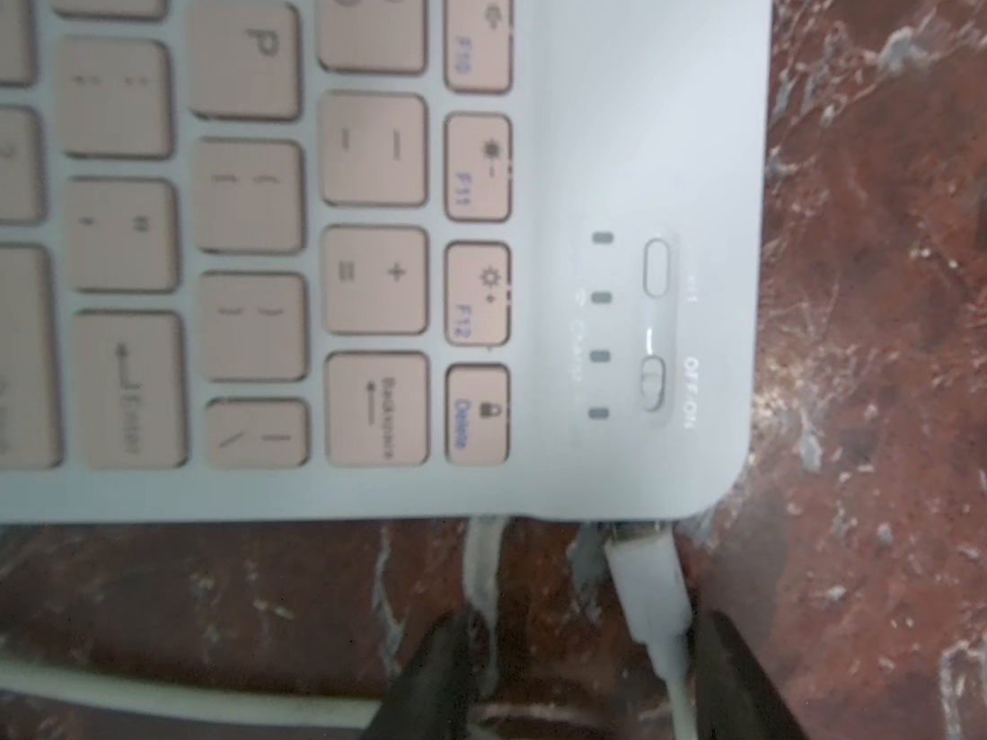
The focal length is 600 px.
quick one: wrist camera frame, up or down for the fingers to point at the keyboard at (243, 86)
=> Shift up, then it points at the keyboard at (243, 86).
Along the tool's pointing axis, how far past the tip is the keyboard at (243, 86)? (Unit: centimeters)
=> It's 2.3cm.
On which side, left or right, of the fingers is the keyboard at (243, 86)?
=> Confirmed: left.
